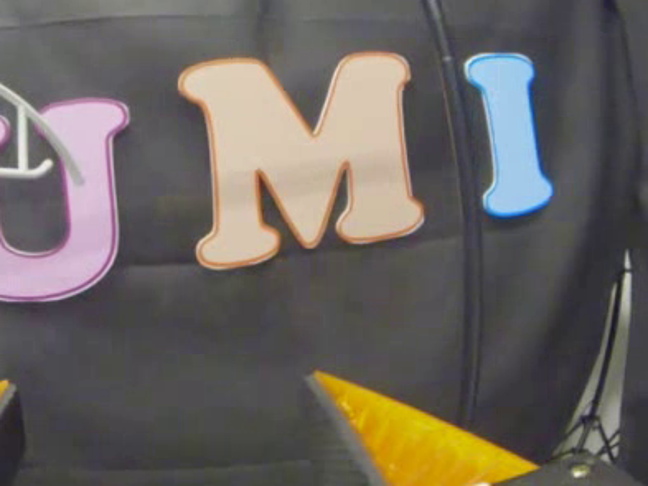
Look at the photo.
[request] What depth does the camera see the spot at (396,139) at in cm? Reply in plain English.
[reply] The camera is 75.8 centimetres from the spot at (396,139).
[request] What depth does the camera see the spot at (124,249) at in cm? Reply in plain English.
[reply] The camera is 63.7 centimetres from the spot at (124,249).
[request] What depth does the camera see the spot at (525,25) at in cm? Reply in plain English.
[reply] The camera is 86.5 centimetres from the spot at (525,25).
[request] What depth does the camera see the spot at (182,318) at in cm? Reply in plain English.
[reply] The camera is 66.6 centimetres from the spot at (182,318).
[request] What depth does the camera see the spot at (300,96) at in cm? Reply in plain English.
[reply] The camera is 70.6 centimetres from the spot at (300,96).
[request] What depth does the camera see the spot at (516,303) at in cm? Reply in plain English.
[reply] The camera is 85.3 centimetres from the spot at (516,303).
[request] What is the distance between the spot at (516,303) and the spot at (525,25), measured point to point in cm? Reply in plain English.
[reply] It's about 55.0 centimetres.
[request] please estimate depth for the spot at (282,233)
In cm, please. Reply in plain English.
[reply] The camera is 71.1 centimetres from the spot at (282,233).
